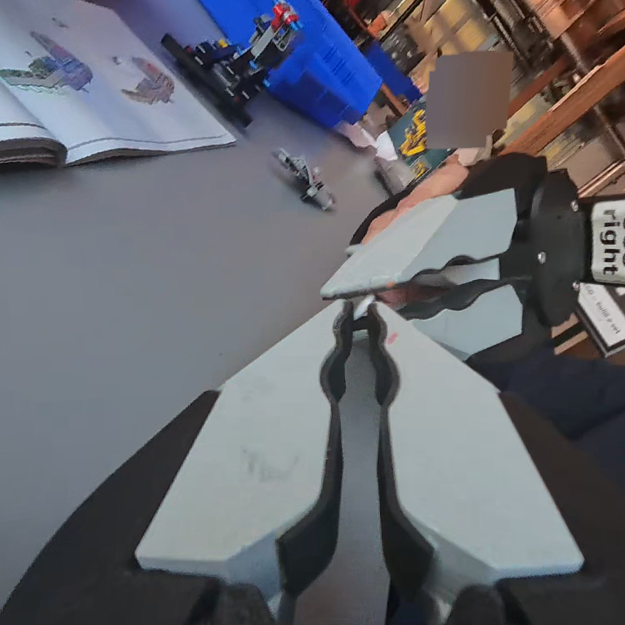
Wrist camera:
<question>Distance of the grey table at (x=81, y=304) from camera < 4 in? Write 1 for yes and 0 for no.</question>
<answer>0</answer>
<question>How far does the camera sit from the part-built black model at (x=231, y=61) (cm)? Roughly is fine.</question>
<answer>46 cm</answer>
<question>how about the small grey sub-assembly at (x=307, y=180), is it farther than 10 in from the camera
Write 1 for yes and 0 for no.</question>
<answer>1</answer>
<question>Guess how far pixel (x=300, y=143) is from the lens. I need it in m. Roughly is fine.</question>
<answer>0.56 m</answer>
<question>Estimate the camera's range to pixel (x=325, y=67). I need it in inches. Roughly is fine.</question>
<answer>29 in</answer>
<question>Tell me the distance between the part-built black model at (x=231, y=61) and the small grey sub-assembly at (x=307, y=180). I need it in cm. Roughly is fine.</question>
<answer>14 cm</answer>
